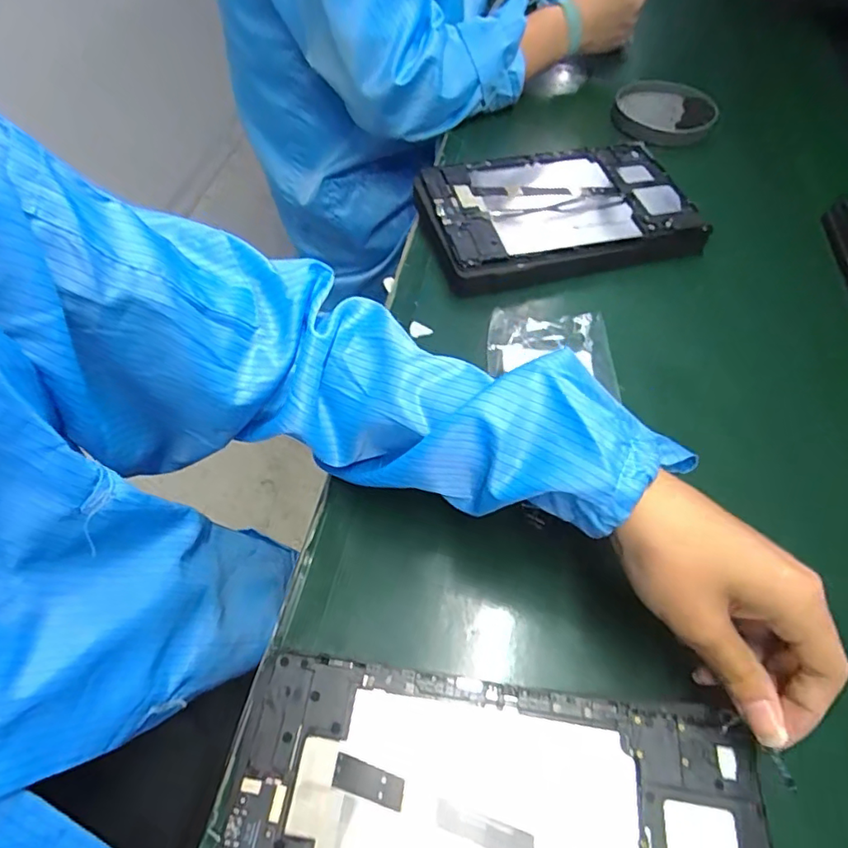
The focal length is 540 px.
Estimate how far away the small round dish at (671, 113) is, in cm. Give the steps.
Edge pixels: (612, 104), (717, 122)
True span ≈ 12.5 cm
Apparent span = √((717 - 612)² + (122 - 104)²) = 107 px
Distance from the camera = focal length · true span / apparent span = 540 · 12.5 / 107 = 63.1 cm
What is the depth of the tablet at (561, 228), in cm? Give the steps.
Edge pixels: (429, 243), (695, 206)
True span ≈ 25.6 cm
Apparent span = √((695 - 429)² + (243 - 206)²) = 269 px
Distance from the camera = focal length · true span / apparent span = 540 · 25.6 / 269 = 51.4 cm
